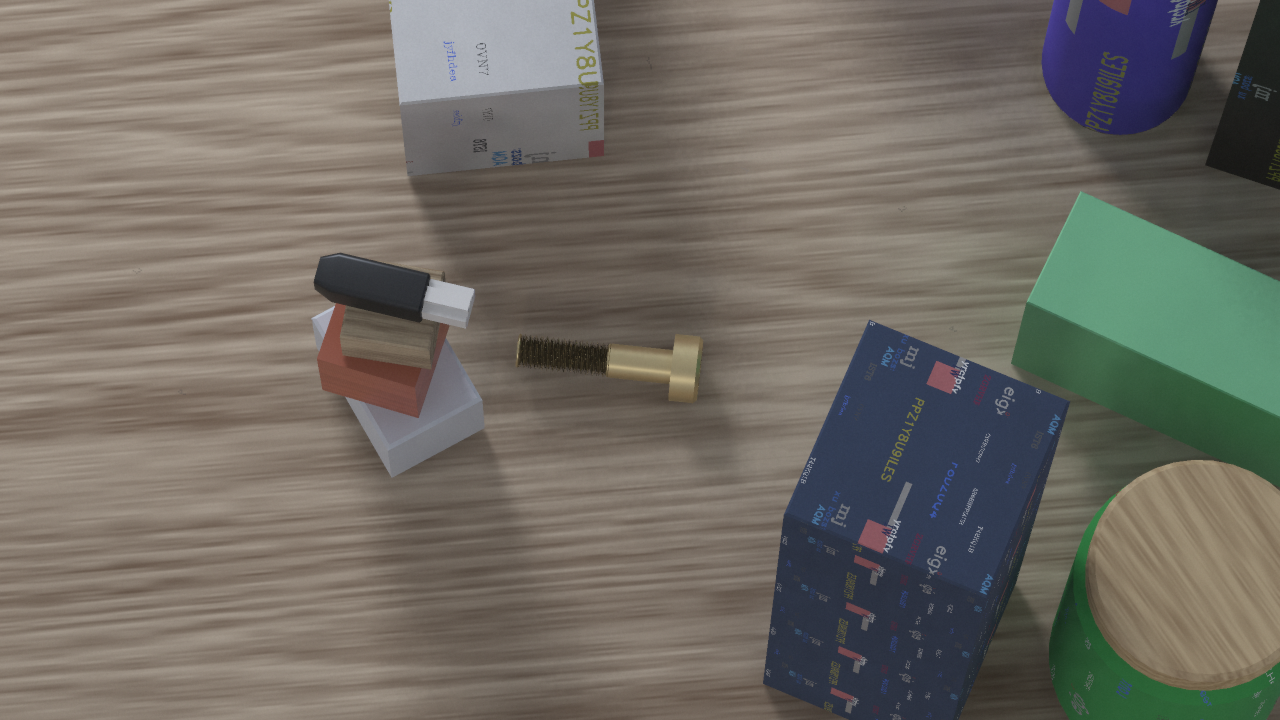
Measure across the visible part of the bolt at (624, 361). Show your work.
Physical size ≈ 6.3 cm
Edges: (517, 350), (700, 370)
Size in pixels = √((700 - 517)² + (370 - 350)²) = 184 px
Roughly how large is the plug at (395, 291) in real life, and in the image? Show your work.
Physical size ≈ 5.1 cm
Edges: (316, 272), (471, 309)
Size in pixels = √((471 - 316)² + (309 - 272)²) = 159 px
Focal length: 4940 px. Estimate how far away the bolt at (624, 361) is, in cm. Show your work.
Distance from the camera = focal length × physical size / size in pixels = 4940 × 6.3 / 184 = 169.1 cm
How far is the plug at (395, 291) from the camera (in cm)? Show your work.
Distance from the camera = focal length × physical size / size in pixels = 4940 × 5.1 / 159 = 158.5 cm
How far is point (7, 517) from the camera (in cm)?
167.0
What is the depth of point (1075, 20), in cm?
164.1
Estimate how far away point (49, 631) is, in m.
1.658
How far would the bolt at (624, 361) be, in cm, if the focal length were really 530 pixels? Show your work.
Distance from the camera = focal length × physical size / size in pixels = 530 × 6.3 / 184 = 18.1 cm
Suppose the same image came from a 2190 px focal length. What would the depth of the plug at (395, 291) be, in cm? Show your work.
Distance from the camera = focal length × physical size / size in pixels = 2190 × 5.1 / 159 = 70.2 cm
